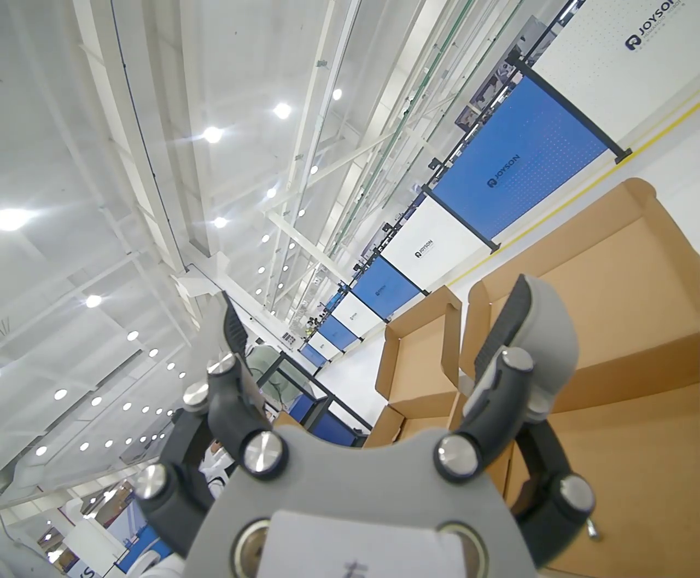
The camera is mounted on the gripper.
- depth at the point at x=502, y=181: 2.67 meters
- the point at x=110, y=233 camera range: 3.40 meters
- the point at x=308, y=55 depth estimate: 3.85 meters
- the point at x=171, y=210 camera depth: 3.78 meters
